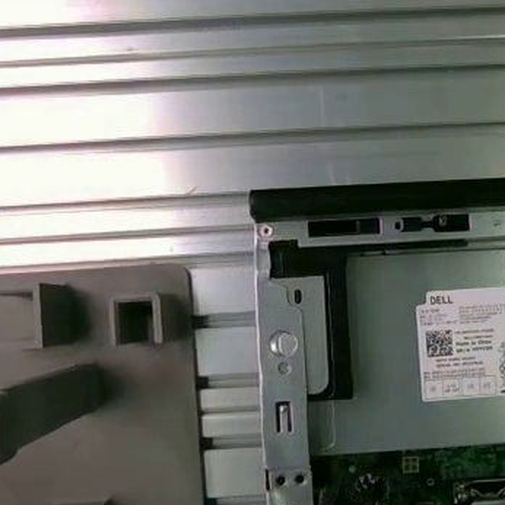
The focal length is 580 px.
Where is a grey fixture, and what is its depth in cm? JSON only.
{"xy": [24, 412], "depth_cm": 26.4}
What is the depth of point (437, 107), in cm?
38.7
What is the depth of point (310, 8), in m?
0.387
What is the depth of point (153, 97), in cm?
38.3
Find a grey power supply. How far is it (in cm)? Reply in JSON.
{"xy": [489, 352], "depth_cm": 22.5}
